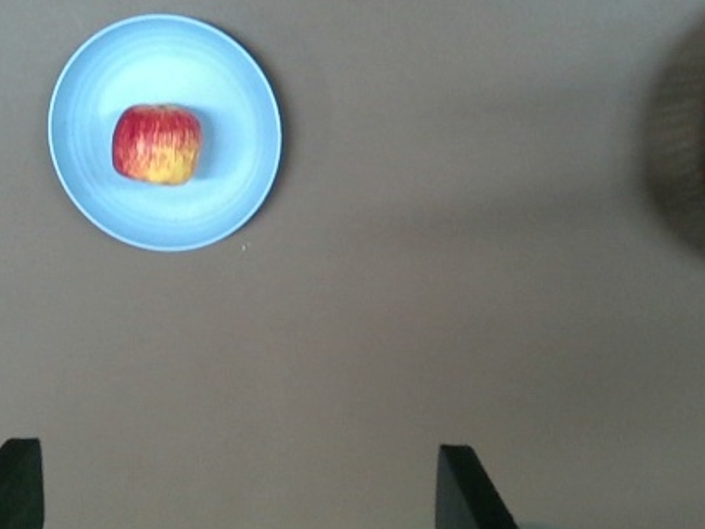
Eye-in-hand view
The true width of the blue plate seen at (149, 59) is 20 cm.
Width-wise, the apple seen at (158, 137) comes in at 7 cm.
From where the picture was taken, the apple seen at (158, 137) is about 52 cm away.
